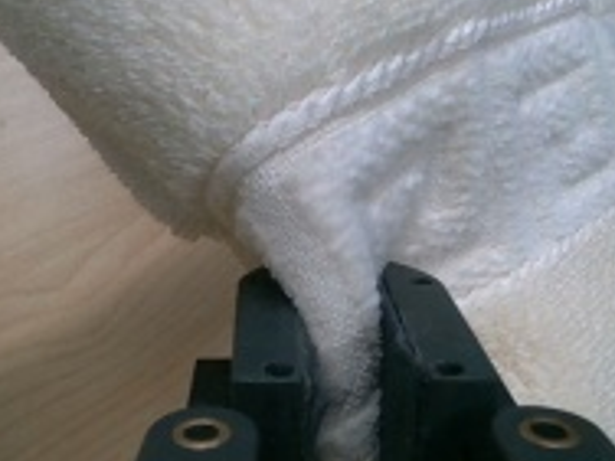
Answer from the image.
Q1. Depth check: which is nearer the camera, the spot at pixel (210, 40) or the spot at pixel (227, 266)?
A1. The spot at pixel (210, 40)

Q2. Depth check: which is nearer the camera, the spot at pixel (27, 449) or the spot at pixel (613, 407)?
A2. The spot at pixel (613, 407)

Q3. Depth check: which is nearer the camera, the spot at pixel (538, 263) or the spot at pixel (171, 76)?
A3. The spot at pixel (171, 76)

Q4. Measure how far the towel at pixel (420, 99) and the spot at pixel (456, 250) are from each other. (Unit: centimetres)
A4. 2.5 cm

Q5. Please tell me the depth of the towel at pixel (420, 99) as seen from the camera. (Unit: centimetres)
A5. 10.6 cm

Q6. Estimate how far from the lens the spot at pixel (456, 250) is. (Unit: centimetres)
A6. 11.6 cm

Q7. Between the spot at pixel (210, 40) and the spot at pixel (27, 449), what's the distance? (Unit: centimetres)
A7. 17.4 cm

